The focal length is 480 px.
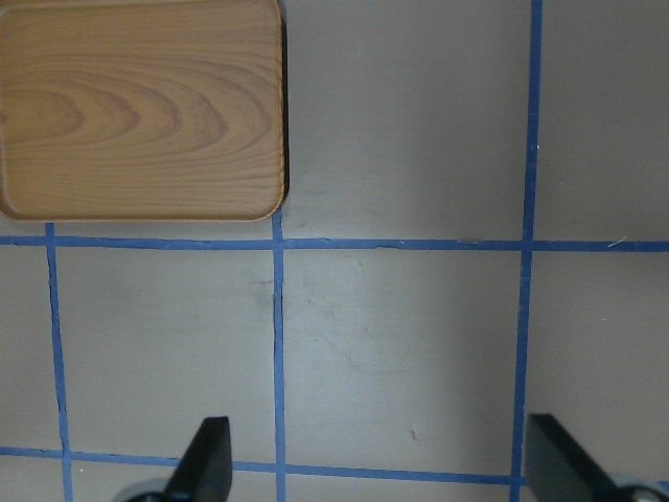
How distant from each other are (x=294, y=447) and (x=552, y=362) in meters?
0.275

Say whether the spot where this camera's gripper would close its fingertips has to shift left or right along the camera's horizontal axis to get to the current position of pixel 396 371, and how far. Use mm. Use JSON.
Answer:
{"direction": "right", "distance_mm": 46}

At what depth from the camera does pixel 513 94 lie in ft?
1.462

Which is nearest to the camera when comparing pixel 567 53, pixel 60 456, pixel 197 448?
pixel 197 448

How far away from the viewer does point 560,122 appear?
445 mm

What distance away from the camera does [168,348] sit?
0.507 metres

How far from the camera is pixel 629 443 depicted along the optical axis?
18.62 inches

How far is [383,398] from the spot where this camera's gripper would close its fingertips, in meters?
0.345

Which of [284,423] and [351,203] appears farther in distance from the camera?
[284,423]

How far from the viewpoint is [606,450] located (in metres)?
0.476

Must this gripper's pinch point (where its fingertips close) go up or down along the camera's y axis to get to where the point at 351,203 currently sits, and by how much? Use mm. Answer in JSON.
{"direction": "up", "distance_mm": 104}

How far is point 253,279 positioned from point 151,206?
0.127 m

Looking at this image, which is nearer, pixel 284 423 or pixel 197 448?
pixel 197 448

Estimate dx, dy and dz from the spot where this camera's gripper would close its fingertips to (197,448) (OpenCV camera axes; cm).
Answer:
(-4.9, -0.7, -3.5)

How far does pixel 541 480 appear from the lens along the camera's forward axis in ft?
0.441

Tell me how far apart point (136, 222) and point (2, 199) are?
5.74 inches

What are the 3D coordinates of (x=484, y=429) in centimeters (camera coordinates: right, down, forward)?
(14.6, 18.0, 48.5)

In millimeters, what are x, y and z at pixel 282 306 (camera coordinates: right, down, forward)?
(-57, 58, 490)

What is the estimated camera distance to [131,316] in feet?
1.663

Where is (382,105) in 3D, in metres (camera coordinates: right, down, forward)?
(0.041, -0.137, 0.458)

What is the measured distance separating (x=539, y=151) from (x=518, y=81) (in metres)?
0.067

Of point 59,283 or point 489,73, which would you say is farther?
point 59,283

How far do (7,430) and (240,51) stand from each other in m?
0.485

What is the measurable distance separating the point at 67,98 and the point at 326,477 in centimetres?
46.9

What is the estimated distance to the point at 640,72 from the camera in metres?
0.433

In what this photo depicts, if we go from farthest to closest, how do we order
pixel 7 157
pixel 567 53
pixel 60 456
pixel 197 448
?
pixel 60 456 > pixel 7 157 > pixel 567 53 > pixel 197 448

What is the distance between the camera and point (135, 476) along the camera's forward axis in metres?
0.528
